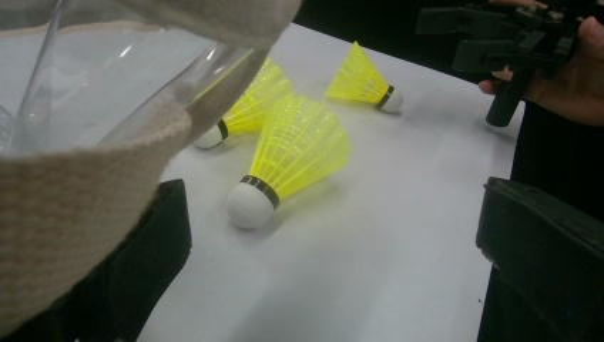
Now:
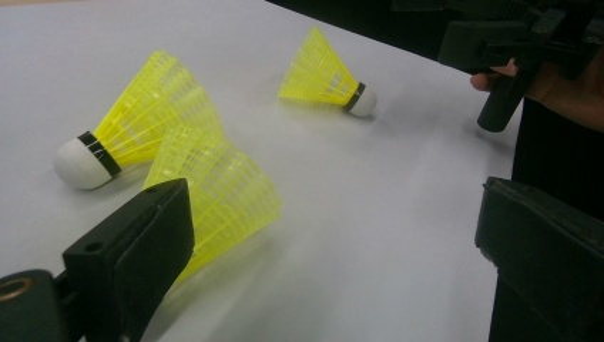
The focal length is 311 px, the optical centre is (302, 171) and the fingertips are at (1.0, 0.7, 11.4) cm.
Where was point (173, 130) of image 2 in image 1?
[281, 100]
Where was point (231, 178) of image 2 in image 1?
[325, 126]
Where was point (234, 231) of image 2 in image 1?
[322, 165]
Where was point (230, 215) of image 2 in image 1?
[321, 152]
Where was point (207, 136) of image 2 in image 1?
[307, 101]
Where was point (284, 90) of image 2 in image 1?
[331, 90]
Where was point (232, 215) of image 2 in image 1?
[323, 153]
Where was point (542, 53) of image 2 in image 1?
[527, 61]
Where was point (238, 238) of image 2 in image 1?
[324, 171]
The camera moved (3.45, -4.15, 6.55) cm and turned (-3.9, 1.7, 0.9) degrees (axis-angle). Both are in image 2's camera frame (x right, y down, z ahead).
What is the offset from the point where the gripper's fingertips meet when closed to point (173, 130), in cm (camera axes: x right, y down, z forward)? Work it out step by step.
Same point in image 1: (281, 100)
Lens distortion: small
Without the rotation = (281, 100) rotated by (3.9, -1.7, -0.9) degrees = (270, 78)
Shift in x = 270 - 173 = 97 px
Pixels from centre = 270 - 302 = -32 px
Depth = (focal length · move right - pixels from centre · move ahead) / shift = (311 · 3.45 - (-32) · 6.55) / 97 = (1072.95 - (-209.6)) / 97 = 1282.55 / 97 = 13.2 cm
Right of the camera = (x - centre x) · depth / focal length = (173 - 302) · 13.2 / 311 = -5.5 cm
Down from the camera = (y - centre y) · depth / focal length = (130 - 171) · 13.2 / 311 = -1.7 cm
From the fingertips = (right, down, depth) - fingertips = (-5.5, -1.7, 13.2) - (1.0, 0.7, 11.4) = (-6.5, -2.4, 1.8) cm
Is that point where the fingertips would close? no
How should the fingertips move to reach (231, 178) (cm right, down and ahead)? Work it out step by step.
Same point in image 1: (325, 126)
Lens distortion: small
Without the rotation = (325, 126) rotated by (3.9, -1.7, -0.9) degrees = (315, 104)
Shift in x = 315 - 231 = 84 px
Pixels from centre = 315 - 302 = 13 px
Depth = (focal length · move right - pixels from centre · move ahead) / shift = (311 · 3.45 - 13 · 6.55) / 84 = (1072.95 - 85.15) / 84 = 987.8 / 84 = 11.8 cm
Right of the camera = (x - centre x) · depth / focal length = (231 - 302) · 11.8 / 311 = -2.7 cm
Down from the camera = (y - centre y) · depth / focal length = (178 - 171) · 11.8 / 311 = 0.3 cm
From the fingertips = (right, down, depth) - fingertips = (-2.7, 0.3, 11.8) - (1.0, 0.7, 11.4) = (-3.7, -0.4, 0.4) cm
Is that point where the fingertips would close? maybe
